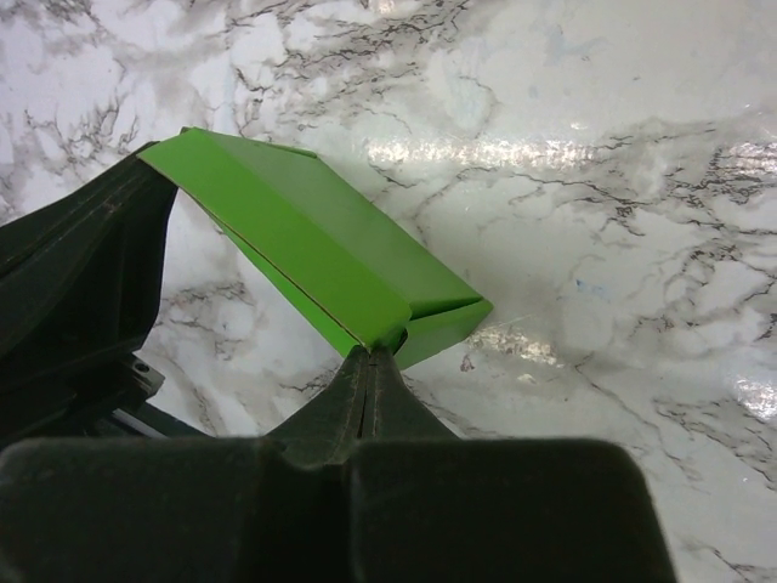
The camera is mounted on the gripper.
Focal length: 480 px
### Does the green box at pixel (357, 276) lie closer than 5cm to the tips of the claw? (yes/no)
yes

